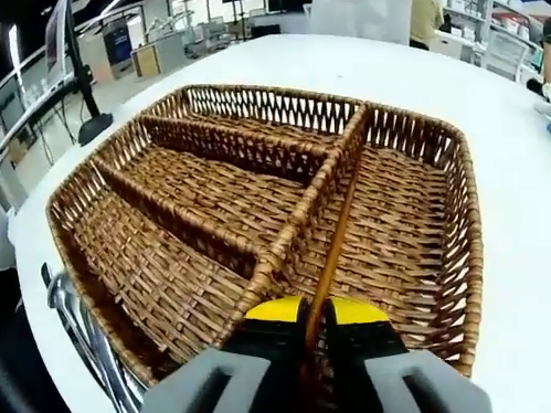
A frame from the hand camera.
**Question:** Give me the range from the camera to the thin brown handle at pixel x=338, y=228.
A: 48 centimetres
B: 9 centimetres
C: 15 centimetres
D: 27 centimetres
**Answer:** C

**Question:** Depth-wise, which is further back, the surface at x=215, y=148 or the basket at pixel x=465, y=239?
A: the surface at x=215, y=148
B: the basket at pixel x=465, y=239
**Answer:** A

**Question:** From the camera's point of view, is the surface at x=357, y=226 or the surface at x=190, y=349 farther away?
A: the surface at x=190, y=349
B: the surface at x=357, y=226
**Answer:** B

